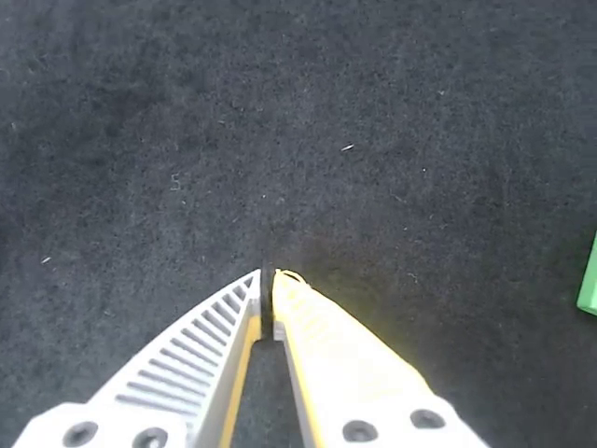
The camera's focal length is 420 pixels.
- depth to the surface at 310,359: 9.4 cm
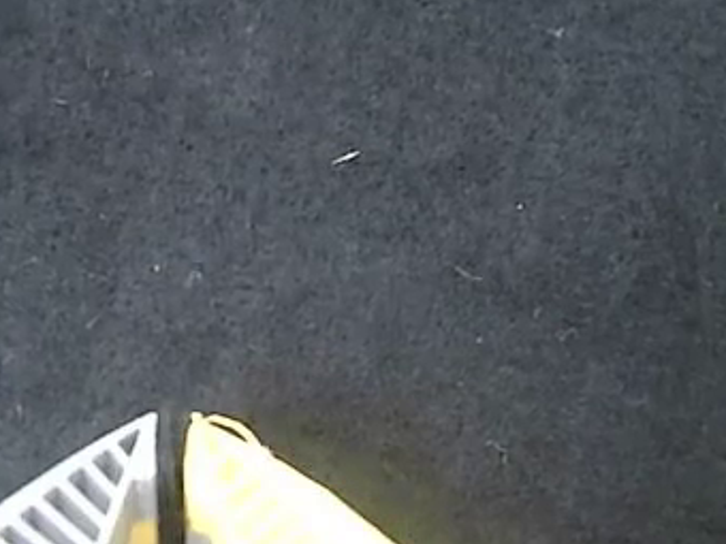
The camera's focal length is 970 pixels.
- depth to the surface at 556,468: 15.2 cm
